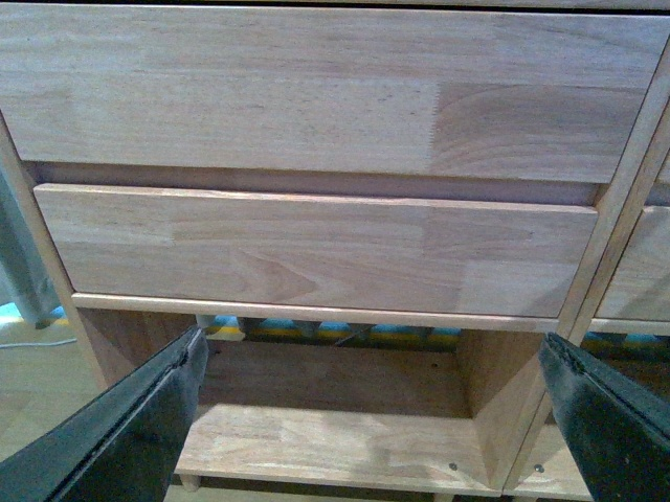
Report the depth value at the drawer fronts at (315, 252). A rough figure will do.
42 centimetres.
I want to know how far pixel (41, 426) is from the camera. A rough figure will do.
83 centimetres.
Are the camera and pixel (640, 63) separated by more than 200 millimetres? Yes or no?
Yes.
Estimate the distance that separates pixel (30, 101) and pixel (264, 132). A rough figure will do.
21 centimetres.
